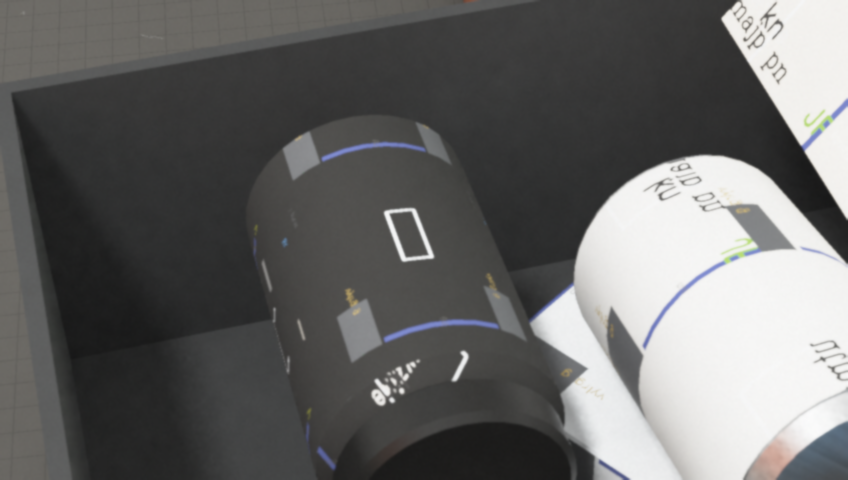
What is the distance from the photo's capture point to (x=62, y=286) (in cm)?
60.6

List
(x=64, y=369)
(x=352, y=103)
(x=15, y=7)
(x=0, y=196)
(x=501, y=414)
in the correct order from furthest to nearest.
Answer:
(x=15, y=7)
(x=0, y=196)
(x=352, y=103)
(x=64, y=369)
(x=501, y=414)

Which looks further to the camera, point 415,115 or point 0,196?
point 0,196

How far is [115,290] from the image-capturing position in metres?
0.614

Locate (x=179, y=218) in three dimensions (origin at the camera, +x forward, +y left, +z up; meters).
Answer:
(0.600, 0.079, 0.007)

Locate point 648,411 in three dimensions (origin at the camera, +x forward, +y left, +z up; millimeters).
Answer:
(470, -57, -44)

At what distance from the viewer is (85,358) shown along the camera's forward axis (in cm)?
63.0

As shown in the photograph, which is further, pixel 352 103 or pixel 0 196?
pixel 0 196

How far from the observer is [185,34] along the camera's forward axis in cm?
76.5

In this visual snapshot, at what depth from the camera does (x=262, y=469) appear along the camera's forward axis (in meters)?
0.594

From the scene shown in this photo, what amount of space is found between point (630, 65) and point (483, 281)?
0.144m

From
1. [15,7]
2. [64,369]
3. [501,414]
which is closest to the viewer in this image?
[501,414]

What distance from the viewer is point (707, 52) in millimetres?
610

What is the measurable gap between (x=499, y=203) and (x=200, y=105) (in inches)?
4.59

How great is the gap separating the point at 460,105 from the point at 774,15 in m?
0.108

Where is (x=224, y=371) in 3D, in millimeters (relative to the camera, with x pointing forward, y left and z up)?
(625, 67, -44)

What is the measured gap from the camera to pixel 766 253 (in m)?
0.461

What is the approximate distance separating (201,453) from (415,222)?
143mm

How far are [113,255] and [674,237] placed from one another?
20.7 cm

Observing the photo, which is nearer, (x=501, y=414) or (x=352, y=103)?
(x=501, y=414)

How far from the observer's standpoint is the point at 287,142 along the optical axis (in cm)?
59.0

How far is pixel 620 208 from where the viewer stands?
50.1cm
